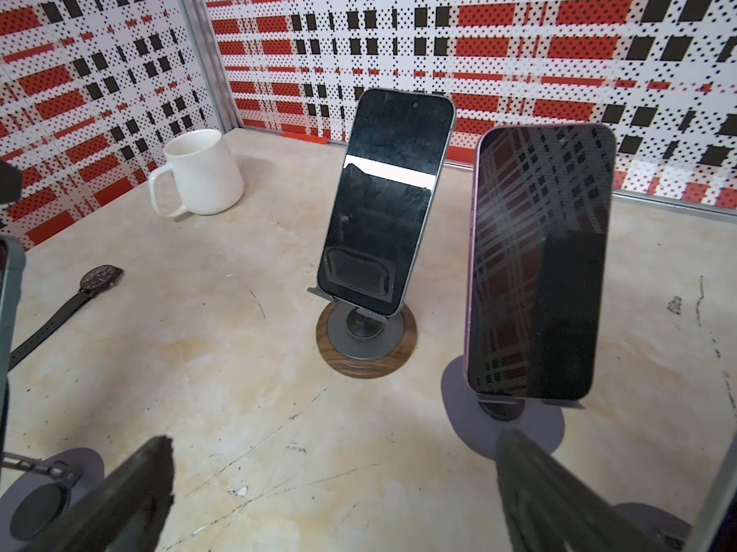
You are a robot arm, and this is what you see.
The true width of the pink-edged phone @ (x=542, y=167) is 7.2 cm.
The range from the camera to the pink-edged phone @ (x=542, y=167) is 18.3 cm.
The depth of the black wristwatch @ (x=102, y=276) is 41.2 cm.
